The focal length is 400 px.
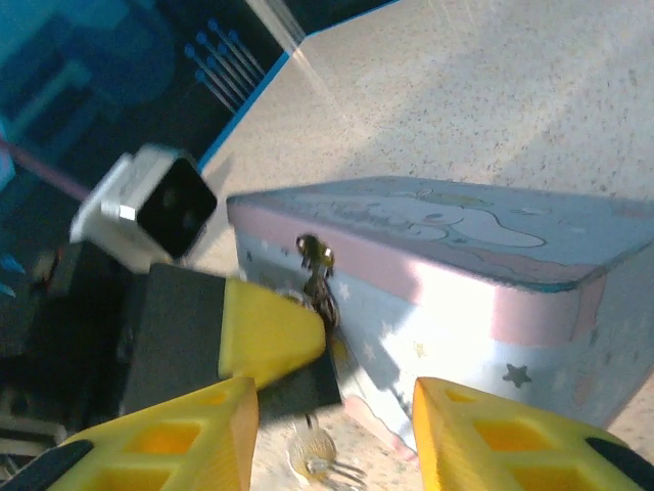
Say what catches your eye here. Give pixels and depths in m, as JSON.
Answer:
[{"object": "tin", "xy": [480, 286], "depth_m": 0.098}]

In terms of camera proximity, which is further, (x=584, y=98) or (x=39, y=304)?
(x=584, y=98)

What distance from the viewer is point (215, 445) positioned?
0.064 metres

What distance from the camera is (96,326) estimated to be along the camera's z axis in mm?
144

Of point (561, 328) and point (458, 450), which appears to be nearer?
point (458, 450)

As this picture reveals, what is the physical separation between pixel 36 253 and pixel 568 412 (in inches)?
28.98

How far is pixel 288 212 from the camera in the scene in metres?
0.166

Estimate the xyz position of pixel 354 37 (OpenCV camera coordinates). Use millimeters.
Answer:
(41, -343, 643)

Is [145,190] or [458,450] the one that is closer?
[458,450]

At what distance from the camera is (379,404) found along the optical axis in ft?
0.477

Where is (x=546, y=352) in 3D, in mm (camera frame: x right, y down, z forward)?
(53, 25, 97)

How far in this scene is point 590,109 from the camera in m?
0.283

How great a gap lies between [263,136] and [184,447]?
59.7cm

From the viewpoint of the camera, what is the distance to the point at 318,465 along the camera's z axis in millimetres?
140

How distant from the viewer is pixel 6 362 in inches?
4.69

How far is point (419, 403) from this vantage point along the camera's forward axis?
8.6cm

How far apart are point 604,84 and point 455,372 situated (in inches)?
11.22

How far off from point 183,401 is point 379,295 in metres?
0.070
